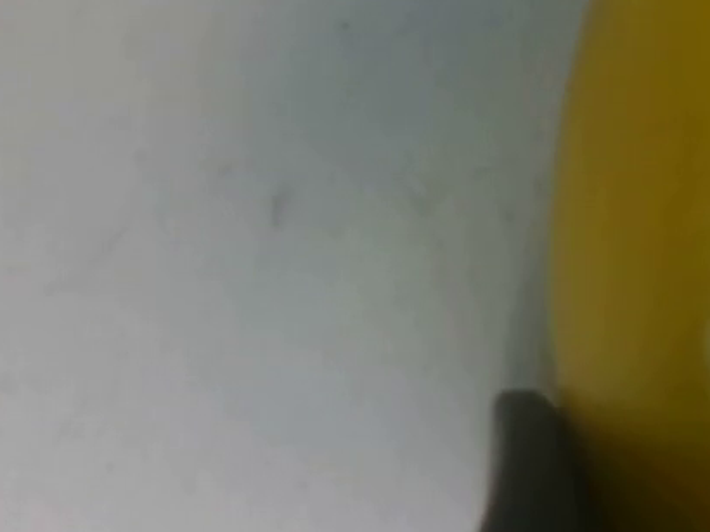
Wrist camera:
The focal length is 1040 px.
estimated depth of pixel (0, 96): 0.12 m
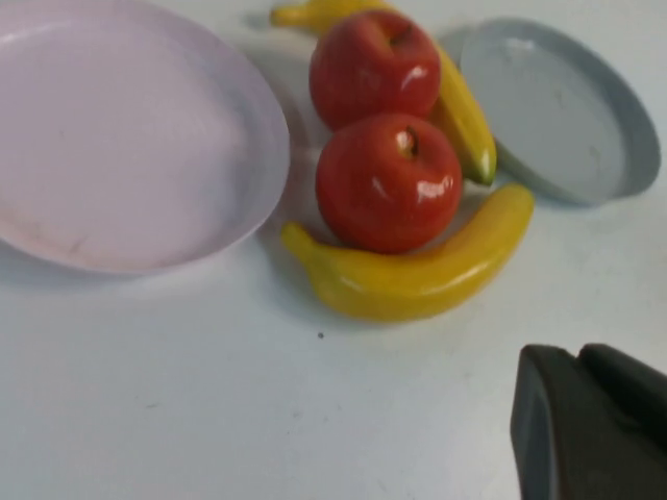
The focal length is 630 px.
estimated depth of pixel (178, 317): 0.31 m
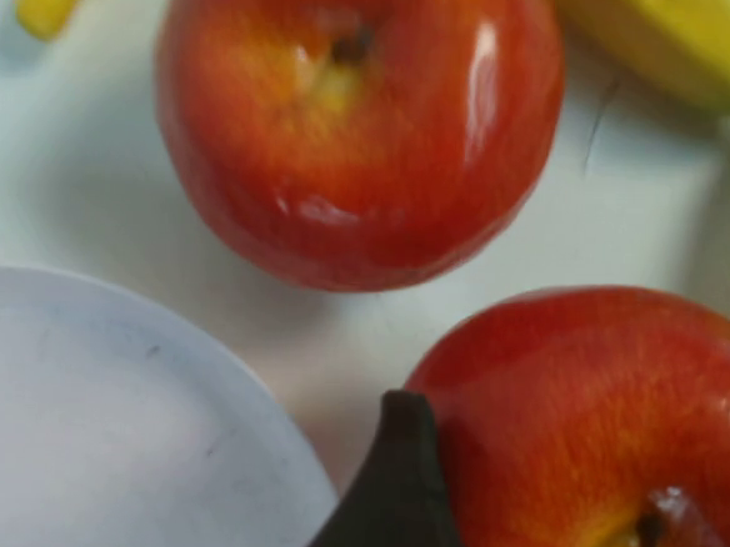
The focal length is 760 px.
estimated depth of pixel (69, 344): 0.20 m
